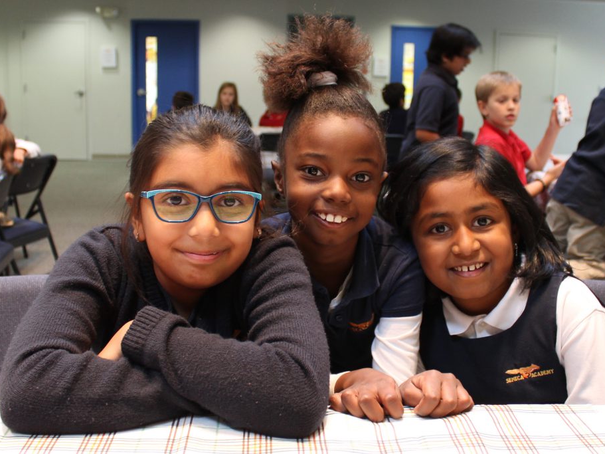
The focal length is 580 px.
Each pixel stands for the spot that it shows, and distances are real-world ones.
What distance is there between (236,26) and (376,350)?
917cm

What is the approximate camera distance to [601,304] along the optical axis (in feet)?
3.71

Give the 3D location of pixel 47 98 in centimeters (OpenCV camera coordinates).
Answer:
(-424, -214, 978)

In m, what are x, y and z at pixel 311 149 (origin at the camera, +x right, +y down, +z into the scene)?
(0.02, -0.16, 1.24)

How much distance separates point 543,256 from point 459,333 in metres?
0.24

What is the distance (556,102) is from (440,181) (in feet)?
6.55

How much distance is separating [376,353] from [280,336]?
1.37ft

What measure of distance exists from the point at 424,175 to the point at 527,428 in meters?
0.63

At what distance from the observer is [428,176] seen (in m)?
1.24

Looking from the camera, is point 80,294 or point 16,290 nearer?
point 80,294

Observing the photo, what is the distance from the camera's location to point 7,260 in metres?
2.85

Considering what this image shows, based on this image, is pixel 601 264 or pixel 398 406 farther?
pixel 601 264

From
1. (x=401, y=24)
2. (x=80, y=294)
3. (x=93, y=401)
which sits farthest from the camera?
(x=401, y=24)

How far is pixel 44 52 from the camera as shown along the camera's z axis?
9.68 m

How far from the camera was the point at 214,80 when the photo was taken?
975 centimetres

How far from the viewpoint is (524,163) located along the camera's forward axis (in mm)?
3099

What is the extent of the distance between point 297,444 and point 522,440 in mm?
274

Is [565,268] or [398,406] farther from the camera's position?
[565,268]

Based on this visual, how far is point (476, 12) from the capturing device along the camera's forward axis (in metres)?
9.61

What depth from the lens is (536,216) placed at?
4.19 ft

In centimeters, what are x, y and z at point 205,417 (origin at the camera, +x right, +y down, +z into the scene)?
(-13, 25, 77)

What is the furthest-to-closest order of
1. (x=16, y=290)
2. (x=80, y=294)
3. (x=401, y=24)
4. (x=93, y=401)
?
(x=401, y=24) > (x=16, y=290) > (x=80, y=294) > (x=93, y=401)

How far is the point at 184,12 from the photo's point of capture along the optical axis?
9.57 meters
